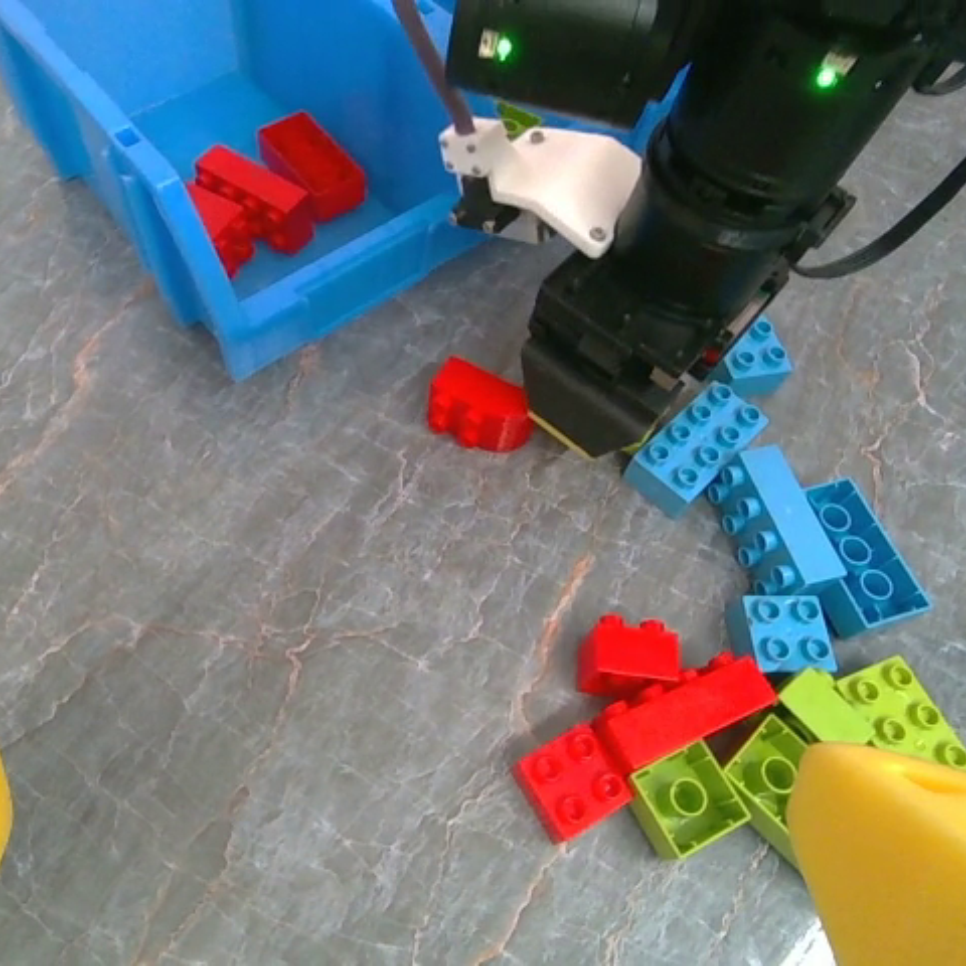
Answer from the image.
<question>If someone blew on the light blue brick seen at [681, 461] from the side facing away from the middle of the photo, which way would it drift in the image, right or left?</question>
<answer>left</answer>
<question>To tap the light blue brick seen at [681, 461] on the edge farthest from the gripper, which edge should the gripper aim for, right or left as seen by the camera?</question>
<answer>right</answer>
